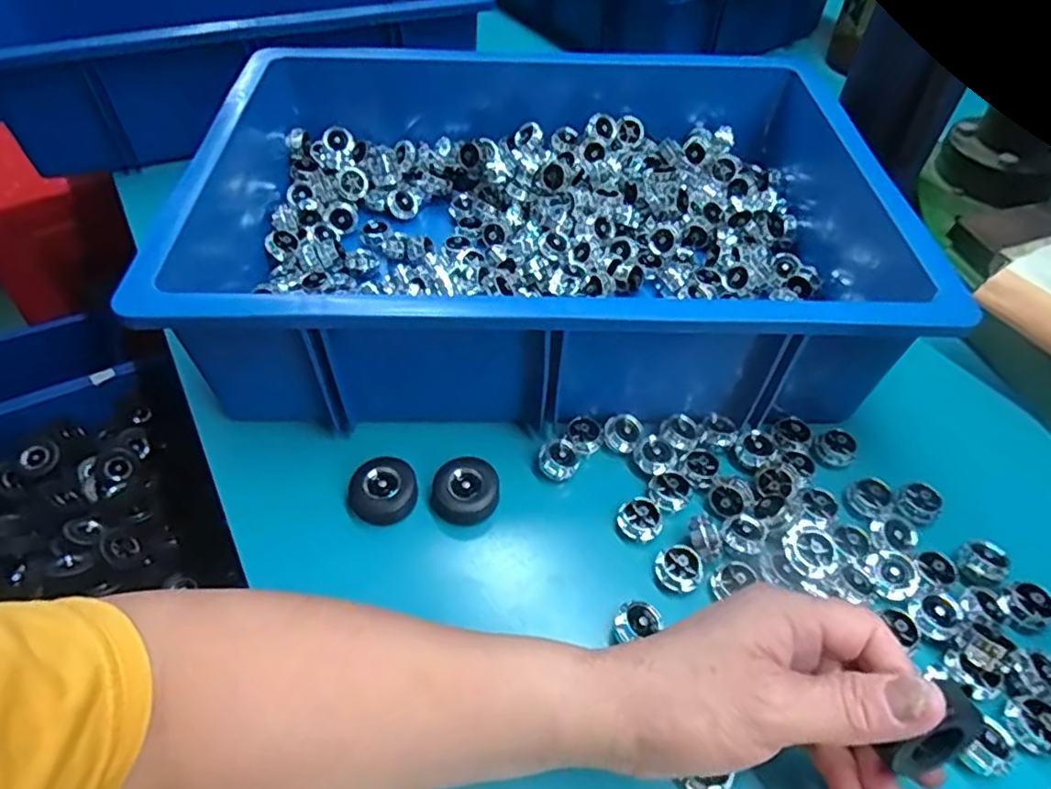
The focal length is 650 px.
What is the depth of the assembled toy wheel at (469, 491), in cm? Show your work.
Endpoints: (430, 491), (500, 491)
Real size: about 4.0 cm
Apparent size = 500 - 430 = 70 px
Depth = focal length * real size / apparent size = 650 * 4.0 / 70 = 37.1 cm
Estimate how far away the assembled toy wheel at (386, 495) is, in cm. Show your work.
Endpoints: (346, 492), (418, 492)
Real size: about 4.1 cm
Apparent size = 418 - 346 = 72 px
Depth = focal length * real size / apparent size = 650 * 4.1 / 72 = 37.0 cm
